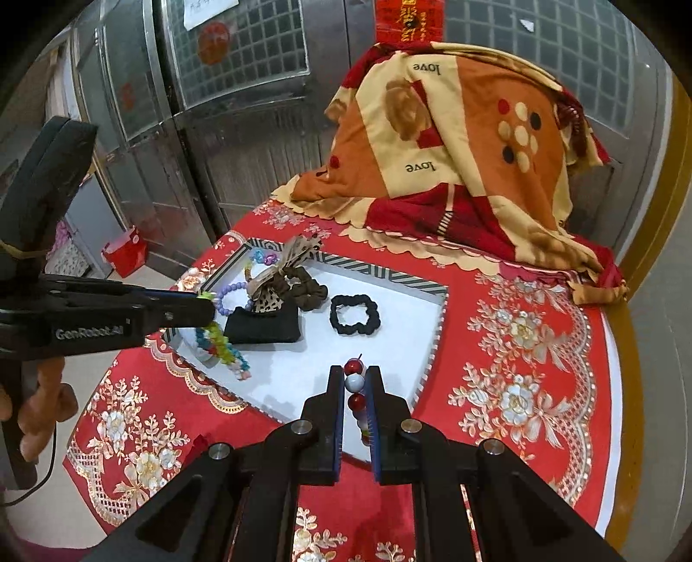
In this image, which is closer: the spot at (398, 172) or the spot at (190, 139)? spot at (398, 172)
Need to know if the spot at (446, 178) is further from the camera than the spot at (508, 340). Yes.
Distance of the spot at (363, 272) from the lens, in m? 0.370
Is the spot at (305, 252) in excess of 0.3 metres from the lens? Yes.
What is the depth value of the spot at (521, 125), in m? 0.328
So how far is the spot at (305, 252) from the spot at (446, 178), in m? 0.306
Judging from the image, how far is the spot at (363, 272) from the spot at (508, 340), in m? 0.223
